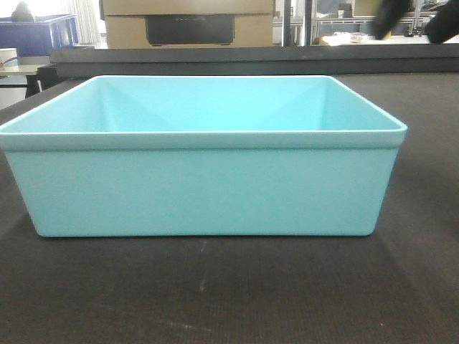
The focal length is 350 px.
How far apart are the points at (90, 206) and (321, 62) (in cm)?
87.5
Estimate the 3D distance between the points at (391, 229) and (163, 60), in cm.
86.9
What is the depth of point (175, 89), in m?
0.484
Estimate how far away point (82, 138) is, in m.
0.265
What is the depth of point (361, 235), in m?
0.307
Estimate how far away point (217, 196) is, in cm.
29.3
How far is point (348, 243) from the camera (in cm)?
30.6
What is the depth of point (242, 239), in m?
0.308
